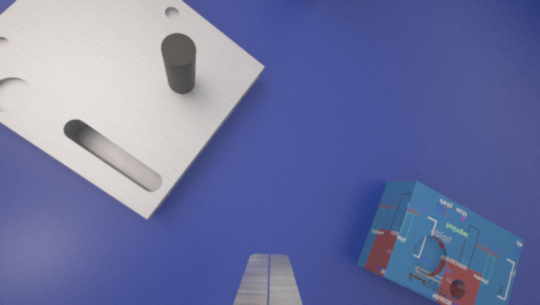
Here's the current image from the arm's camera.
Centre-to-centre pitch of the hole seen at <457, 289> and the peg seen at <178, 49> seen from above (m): 0.247
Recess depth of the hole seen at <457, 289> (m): 0.011
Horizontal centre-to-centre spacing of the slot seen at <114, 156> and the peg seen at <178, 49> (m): 0.063
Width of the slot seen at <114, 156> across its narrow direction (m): 0.013
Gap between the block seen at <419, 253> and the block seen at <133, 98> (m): 0.140
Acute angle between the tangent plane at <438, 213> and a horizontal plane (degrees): 0
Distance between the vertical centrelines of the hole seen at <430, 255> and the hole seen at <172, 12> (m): 0.249
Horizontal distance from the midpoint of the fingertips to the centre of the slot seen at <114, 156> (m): 0.088
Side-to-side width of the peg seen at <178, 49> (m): 0.017
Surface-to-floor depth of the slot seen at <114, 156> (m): 0.025
